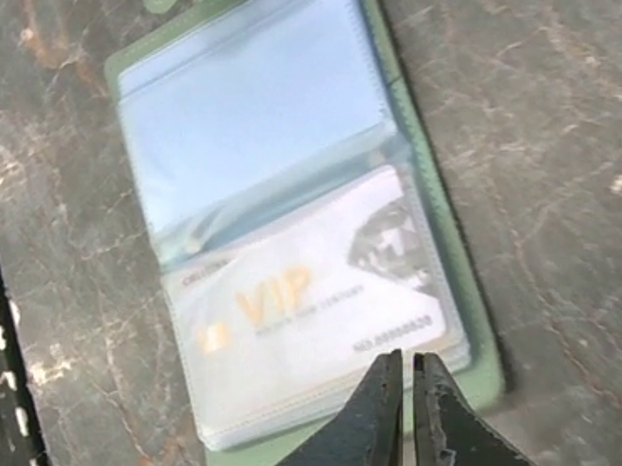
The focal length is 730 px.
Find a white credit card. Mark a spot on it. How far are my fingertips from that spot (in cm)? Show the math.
Where the fingertips would meet: at (406, 367), depth ≈ 15.0 cm
White credit card: at (313, 299), depth ≈ 21.6 cm
Ahead = object depth - fingertip depth = 21.6 - 15.0 = 6.6 cm
Right of the fingertips ≈ -2.8 cm
Down from the fingertips ≈ -1.3 cm
Straight-line distance = √(ahead² + right² + down²) = √(6.6² + (-2.8)² + (-1.3)²) = 7.3 cm
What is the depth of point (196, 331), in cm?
23.1
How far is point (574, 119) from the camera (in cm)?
20.3
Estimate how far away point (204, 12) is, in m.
0.245
